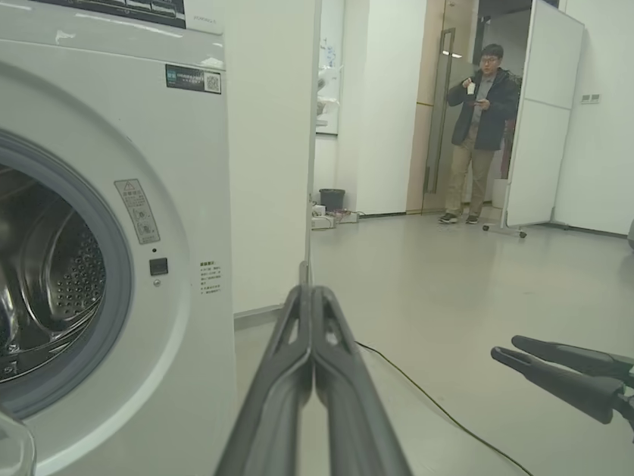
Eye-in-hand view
Question: depth from camera for the spot at (121, 457)
(Unit: centimetres) Leave out the unit.
Answer: 45.6

Question: For this image, determine the depth of the spot at (62, 89). (Unit: centimetres) Leave out the unit.
Answer: 36.2

Question: Let me check the distance from the spot at (121, 457) to the spot at (590, 337). (Unit: centimetres) Leave out the unit.
Answer: 165.5

Question: Please determine whether the spot at (590, 337) is closer to the camera than the spot at (403, 377).
Answer: no

